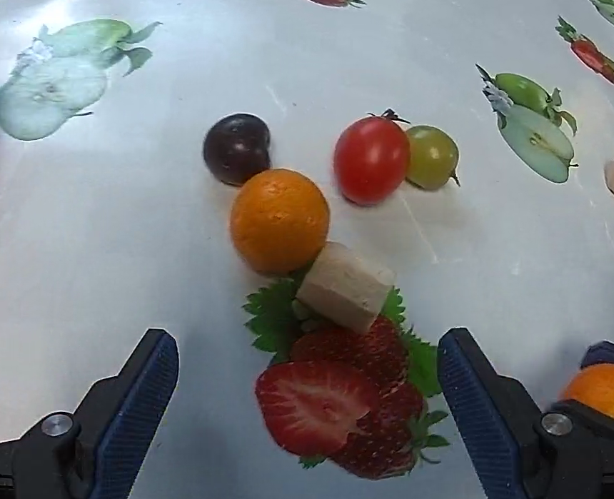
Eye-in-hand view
how far away is point x=460, y=493 from the camera in this shot
Reply in plain English.
Its depth is about 13.2cm.
camera to point x=106, y=410 longer than camera to point x=36, y=210? Write 1 for yes and 0 for no.
0
Roughly how far is point x=487, y=279 from point x=460, y=493 in the actual scene? Reply in plain English.
I'd say 8.9cm.
